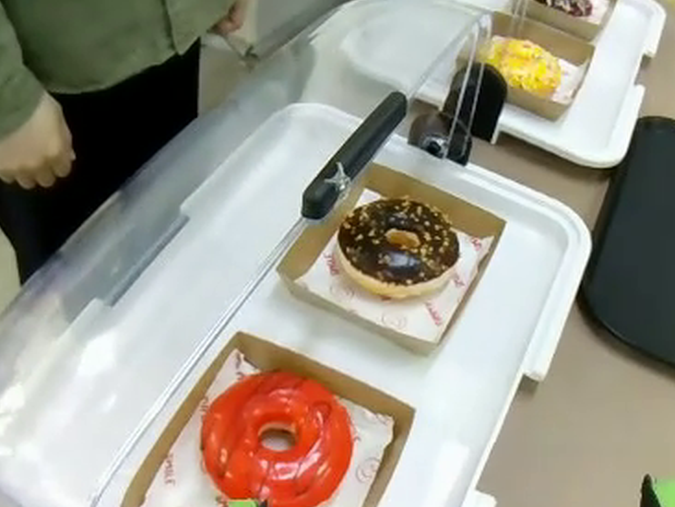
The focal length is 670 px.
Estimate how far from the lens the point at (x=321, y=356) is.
Approximately 0.469 m.
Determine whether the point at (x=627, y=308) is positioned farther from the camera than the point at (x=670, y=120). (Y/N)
N.
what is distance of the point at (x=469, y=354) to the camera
Approximately 0.481 m.
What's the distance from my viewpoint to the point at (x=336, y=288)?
Approximately 0.498 m.
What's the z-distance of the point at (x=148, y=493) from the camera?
Approximately 0.389 m.
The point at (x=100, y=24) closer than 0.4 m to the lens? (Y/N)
N.
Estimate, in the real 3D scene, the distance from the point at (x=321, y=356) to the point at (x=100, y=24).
Approximately 0.436 m.
